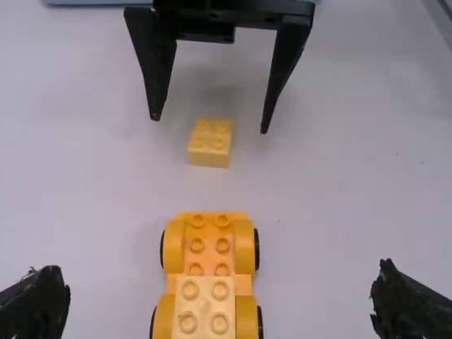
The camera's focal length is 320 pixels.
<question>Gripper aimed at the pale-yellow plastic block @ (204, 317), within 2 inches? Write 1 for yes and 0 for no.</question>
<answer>0</answer>
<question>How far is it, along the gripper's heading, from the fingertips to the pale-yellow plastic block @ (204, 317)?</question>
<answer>The pale-yellow plastic block @ (204, 317): 0.041 meters.</answer>
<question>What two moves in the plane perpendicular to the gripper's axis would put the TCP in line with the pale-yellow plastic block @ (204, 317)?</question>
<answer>Move the gripper 0.006 meters to the left and 0.065 meters down.</answer>
